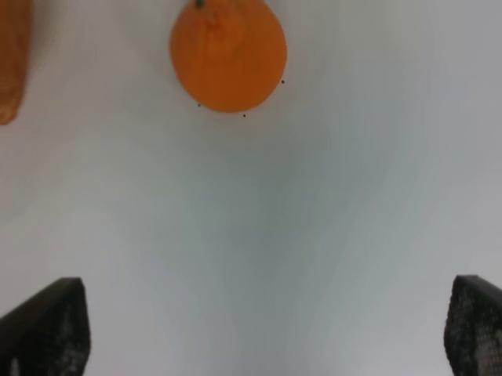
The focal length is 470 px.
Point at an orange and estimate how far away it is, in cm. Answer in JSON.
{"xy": [229, 51], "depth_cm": 30.9}
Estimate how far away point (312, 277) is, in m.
0.351
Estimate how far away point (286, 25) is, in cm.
37.3
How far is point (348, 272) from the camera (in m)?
0.350
